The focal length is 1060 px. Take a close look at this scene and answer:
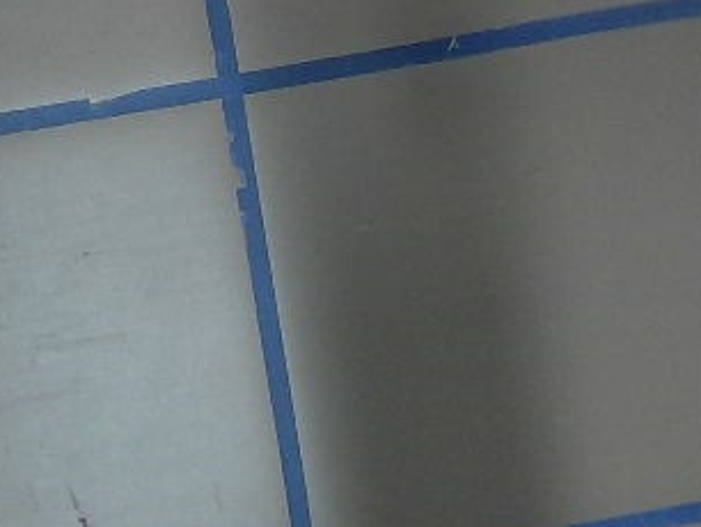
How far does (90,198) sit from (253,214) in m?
0.075

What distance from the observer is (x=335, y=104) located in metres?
0.484

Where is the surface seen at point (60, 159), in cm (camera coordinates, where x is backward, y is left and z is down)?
(-47.8, 13.3, -4.8)

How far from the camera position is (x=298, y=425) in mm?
510

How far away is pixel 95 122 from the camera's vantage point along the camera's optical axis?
476 mm

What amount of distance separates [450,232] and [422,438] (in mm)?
101

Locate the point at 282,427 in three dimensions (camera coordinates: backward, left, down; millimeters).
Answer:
(-510, 32, 78)

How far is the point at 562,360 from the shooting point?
0.515 m

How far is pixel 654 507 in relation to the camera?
53.3 centimetres

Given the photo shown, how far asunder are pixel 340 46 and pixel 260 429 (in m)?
0.184

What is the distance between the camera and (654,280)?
512 mm

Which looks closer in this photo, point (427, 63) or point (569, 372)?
point (427, 63)

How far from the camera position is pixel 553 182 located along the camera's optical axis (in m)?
0.499

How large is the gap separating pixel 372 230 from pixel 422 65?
0.260 feet

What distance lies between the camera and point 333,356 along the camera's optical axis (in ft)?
1.659

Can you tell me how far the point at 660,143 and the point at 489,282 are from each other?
10.2 centimetres

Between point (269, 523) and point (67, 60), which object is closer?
point (67, 60)

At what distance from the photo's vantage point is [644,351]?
0.518 meters

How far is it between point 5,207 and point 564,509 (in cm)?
30.3

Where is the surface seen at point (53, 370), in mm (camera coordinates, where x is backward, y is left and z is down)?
(-495, 140, 50)
